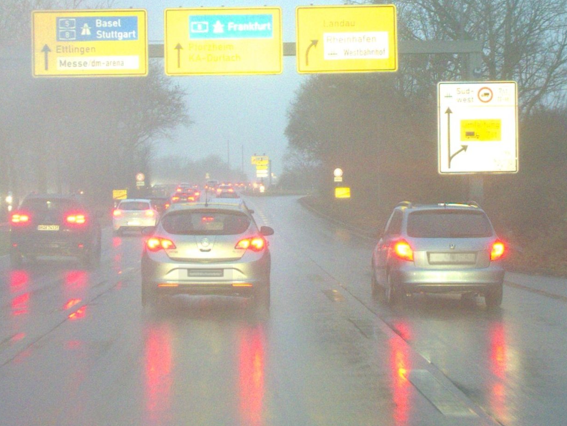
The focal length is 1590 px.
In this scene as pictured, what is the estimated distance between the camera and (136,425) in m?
47.4

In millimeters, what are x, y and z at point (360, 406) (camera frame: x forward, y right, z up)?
(47713, 2305, -5744)

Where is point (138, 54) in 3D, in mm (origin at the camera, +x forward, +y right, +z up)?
(47221, -4314, 4683)

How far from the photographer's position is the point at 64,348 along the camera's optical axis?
47297 mm

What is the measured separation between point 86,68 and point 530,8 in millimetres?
13260

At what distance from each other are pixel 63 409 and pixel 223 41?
38.8 ft

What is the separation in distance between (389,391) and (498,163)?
7488mm

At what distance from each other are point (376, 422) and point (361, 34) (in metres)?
11.5

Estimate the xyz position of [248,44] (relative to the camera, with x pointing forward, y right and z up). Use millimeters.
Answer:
(47339, -1041, 4950)

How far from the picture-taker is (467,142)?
156ft

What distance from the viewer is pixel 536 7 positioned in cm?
4720

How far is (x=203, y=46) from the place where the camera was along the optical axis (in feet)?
155

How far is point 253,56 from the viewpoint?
47.3 m

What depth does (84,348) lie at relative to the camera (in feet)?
155

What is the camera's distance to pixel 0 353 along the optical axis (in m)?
47.0

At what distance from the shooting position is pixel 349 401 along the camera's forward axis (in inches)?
1879

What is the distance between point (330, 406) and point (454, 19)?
1200 cm

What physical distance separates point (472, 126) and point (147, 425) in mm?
13116
